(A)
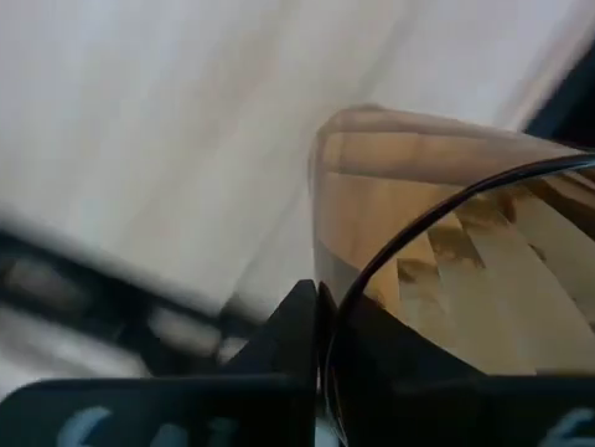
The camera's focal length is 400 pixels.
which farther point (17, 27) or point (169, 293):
point (169, 293)
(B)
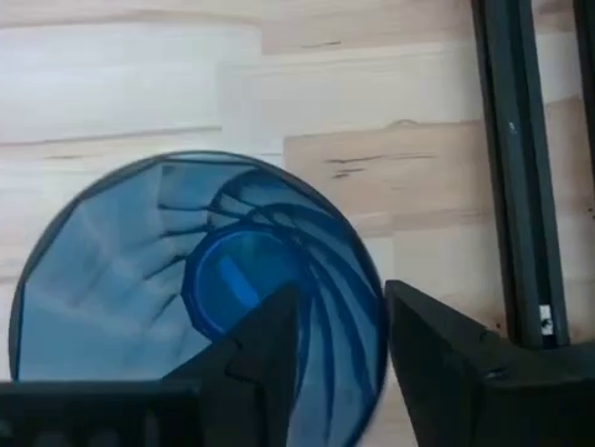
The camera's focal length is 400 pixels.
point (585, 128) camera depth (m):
0.207
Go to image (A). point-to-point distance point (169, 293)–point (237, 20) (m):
0.188
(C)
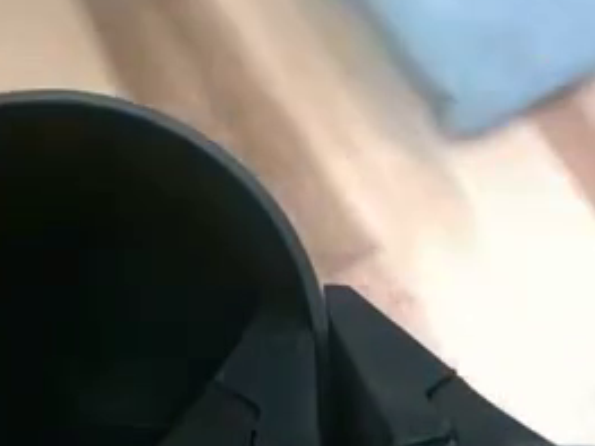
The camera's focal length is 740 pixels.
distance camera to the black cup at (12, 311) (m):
0.147
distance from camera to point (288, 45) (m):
0.390
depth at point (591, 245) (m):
0.343
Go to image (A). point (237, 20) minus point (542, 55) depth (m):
-0.056
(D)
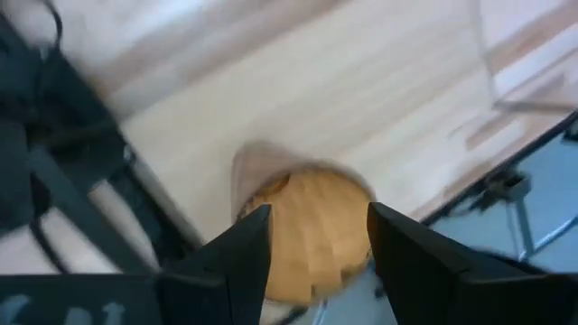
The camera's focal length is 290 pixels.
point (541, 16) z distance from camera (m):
0.426
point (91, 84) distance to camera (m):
0.291
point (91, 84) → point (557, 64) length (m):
0.648
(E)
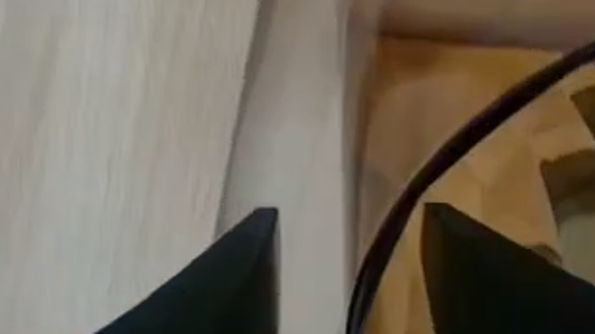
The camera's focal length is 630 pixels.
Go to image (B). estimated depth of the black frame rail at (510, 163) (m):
0.194
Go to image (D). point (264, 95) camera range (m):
0.299
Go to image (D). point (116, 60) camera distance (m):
0.292
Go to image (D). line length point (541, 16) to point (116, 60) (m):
0.571
